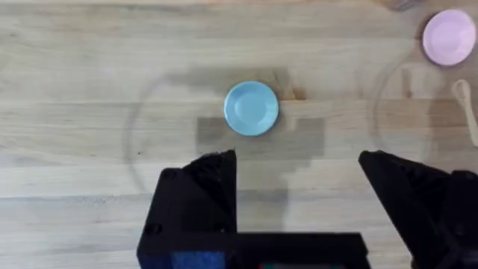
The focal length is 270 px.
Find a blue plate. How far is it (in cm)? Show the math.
Position in the image: (251, 108)
Edge pixels: (223, 108), (278, 108)
Apparent span = 278 - 223 = 55 px
Physical span ~ 8.1 cm
Distance from the camera = focal length * physical span / apparent span = 270 * 8.1 / 55 = 39.8 cm
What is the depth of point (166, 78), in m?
0.396
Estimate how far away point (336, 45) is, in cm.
40.3
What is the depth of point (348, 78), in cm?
41.0
